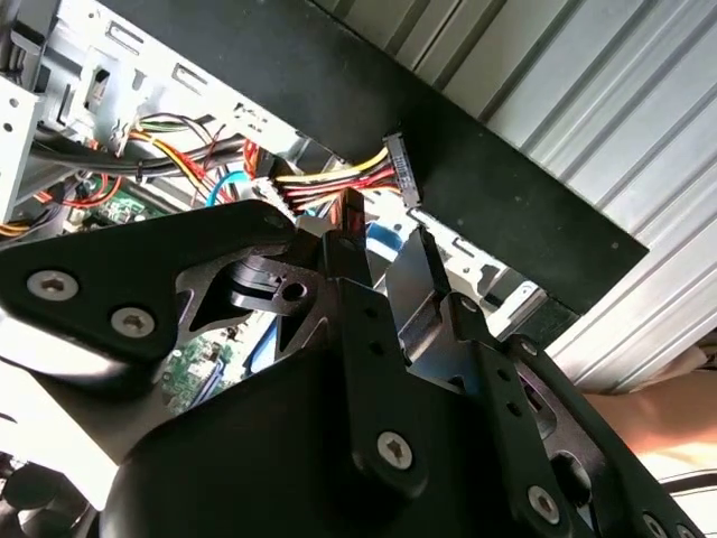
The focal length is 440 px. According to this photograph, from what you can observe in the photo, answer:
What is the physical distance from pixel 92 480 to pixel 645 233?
40.1 centimetres

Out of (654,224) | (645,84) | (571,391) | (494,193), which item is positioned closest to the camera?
(571,391)

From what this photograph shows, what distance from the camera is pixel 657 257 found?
36.3 cm

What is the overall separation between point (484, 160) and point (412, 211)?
31mm

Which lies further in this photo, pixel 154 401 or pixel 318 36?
pixel 318 36

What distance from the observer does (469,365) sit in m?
0.10

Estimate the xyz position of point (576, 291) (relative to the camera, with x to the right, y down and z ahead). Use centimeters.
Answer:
(8.6, 1.0, 17.3)

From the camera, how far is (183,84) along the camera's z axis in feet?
0.47

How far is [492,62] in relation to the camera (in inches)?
11.51

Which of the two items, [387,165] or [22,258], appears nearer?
[22,258]

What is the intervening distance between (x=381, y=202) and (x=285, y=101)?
0.05m

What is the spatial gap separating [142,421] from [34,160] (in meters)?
0.25

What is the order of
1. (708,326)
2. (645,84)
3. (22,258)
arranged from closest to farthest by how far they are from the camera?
(22,258), (645,84), (708,326)

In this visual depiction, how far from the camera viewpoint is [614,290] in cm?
38.1

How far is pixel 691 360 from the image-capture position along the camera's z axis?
1.406ft

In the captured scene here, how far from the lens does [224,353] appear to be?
0.40 m

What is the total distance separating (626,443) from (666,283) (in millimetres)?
152

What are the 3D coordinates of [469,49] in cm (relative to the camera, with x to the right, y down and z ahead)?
(7.4, -14.2, 28.9)

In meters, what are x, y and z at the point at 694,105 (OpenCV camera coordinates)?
(0.234, -0.112, 0.304)

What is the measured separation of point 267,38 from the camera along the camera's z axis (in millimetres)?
132

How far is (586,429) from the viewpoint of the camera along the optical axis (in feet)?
0.32

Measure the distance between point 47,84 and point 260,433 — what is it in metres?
0.33

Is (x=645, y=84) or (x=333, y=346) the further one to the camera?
(x=645, y=84)
